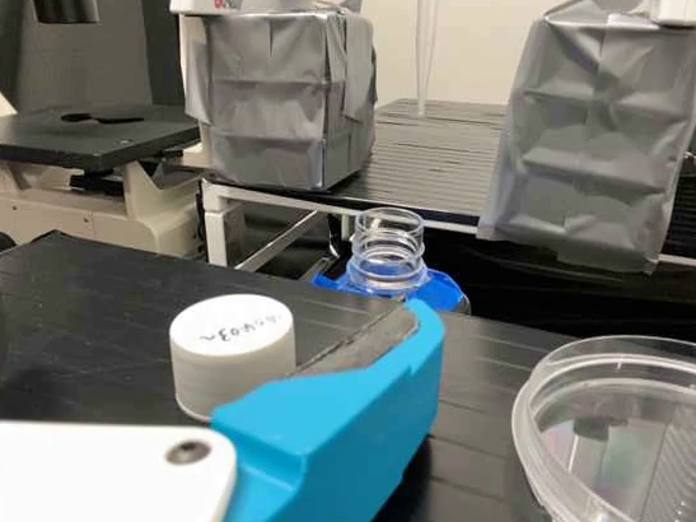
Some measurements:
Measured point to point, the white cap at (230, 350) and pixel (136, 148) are 0.289 metres apart.
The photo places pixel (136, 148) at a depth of 0.406 metres.
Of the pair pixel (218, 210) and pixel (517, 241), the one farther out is pixel (218, 210).
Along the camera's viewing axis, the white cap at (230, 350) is 0.165 metres out.
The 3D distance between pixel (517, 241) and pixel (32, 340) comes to 0.244 metres.
